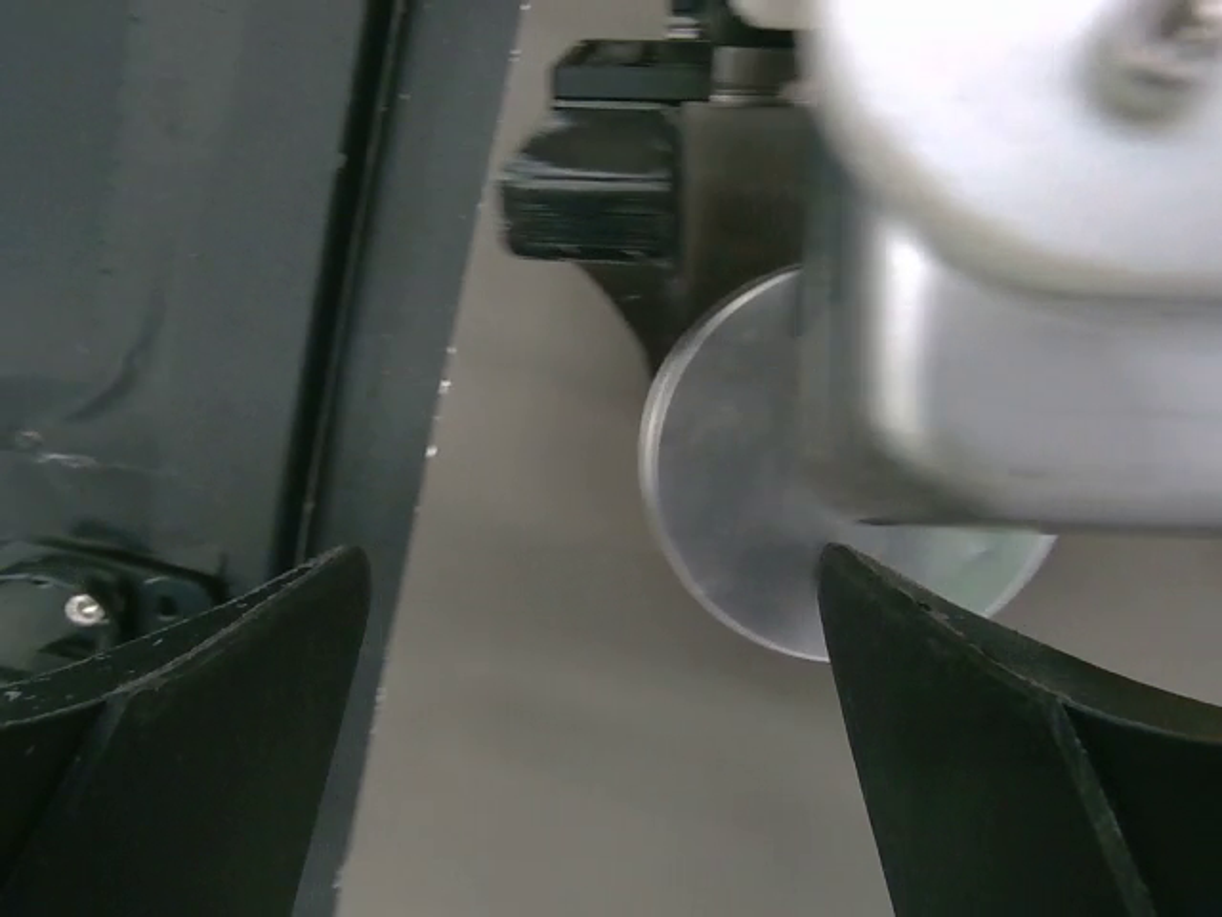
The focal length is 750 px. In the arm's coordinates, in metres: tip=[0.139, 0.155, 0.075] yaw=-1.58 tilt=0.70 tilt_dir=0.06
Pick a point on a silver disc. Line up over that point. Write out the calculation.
Silver disc: at (739, 524)
Spot straight below the gripper: (608, 493)
Gap right in the image ≈ 0.029 m
Gap up in the image ≈ 0.008 m, ignoring height (the point only appears below the landing spot because of the viewpoint)
Image right, in the arm's axes = (cos(yaw), sin(yaw)) = (cos(-1.58), sin(-1.58)) = (-0.009, -1.000)
Image up, in the arm's axes = (-sin(yaw), cos(yaw)) = (1.000, -0.009)
Move = gap right × image right + gap up × image up = 0.029 × (-0.009, -1.000) + 0.008 × (1.000, -0.009) = (0.008, -0.029) m
Goal = tip + move = (0.139, 0.155) + (0.008, -0.029) = (0.147, 0.126) m
Distance to move = √(0.008² + (-0.029)²) = 0.030 m
Lined up to begin with (within 0.02 m)? 0.030 ≥ 0.02, so no
